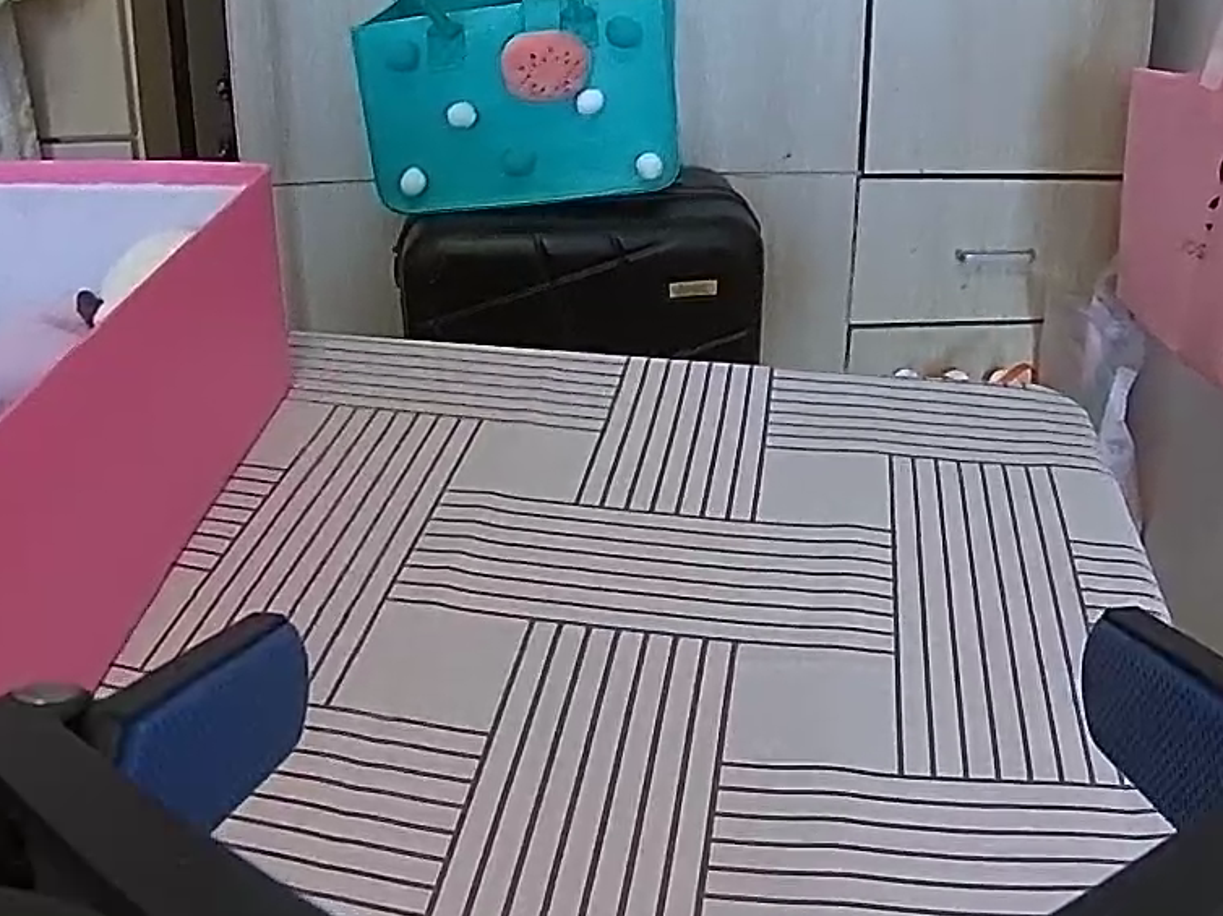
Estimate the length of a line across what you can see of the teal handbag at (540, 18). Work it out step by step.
Actual span ≈ 30.0 cm
Endpoints: (350, 37), (673, 6)
Apparent span = sqrt((673 - 350)^2 + (37 - 6)^2) = 324 px
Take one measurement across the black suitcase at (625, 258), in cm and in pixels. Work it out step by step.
Actual span ≈ 34.9 cm
Endpoints: (398, 245), (762, 267)
Apparent span = sqrt((762 - 398)^2 + (267 - 245)^2) = 365 px
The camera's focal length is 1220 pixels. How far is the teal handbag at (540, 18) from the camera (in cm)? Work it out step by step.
Distance = focal length * actual span / apparent span = 1220 * 30.0 / 324 = 113.0 cm
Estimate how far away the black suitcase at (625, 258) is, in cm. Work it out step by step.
Distance = focal length * actual span / apparent span = 1220 * 34.9 / 365 = 116.7 cm
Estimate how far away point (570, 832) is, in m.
0.324
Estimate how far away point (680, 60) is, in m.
1.284
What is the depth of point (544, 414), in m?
0.547
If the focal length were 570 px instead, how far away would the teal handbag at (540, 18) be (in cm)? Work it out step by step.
Distance = focal length * actual span / apparent span = 570 * 30.0 / 324 = 52.8 cm
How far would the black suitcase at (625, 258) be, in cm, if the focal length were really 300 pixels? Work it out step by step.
Distance = focal length * actual span / apparent span = 300 * 34.9 / 365 = 28.7 cm
